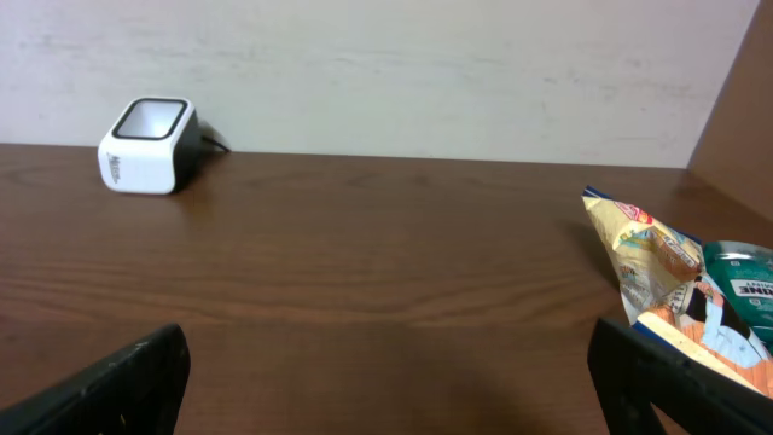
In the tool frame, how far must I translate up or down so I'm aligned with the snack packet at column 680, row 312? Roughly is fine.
Down 9 cm.
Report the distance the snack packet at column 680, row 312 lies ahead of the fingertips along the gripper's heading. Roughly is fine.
Approx. 13 cm.
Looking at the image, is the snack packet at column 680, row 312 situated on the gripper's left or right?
Right.
